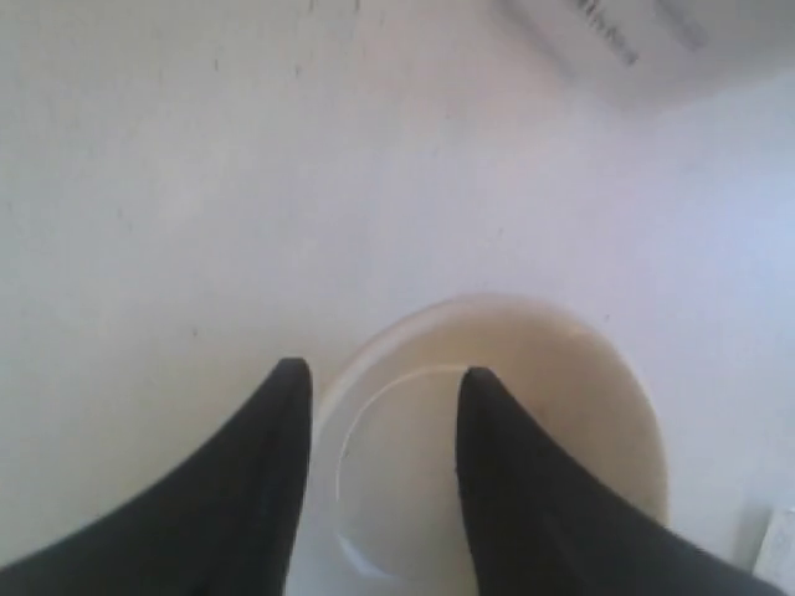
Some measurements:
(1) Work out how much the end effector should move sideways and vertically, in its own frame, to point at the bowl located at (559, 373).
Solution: right 2.4 in / down 1.5 in
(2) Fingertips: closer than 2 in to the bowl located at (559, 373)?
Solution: no
